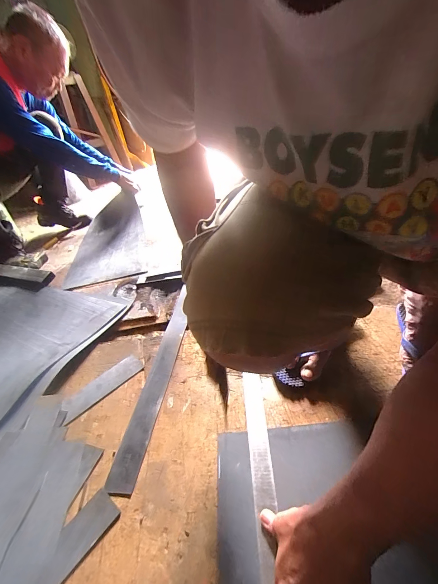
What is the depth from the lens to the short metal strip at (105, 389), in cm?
56.9
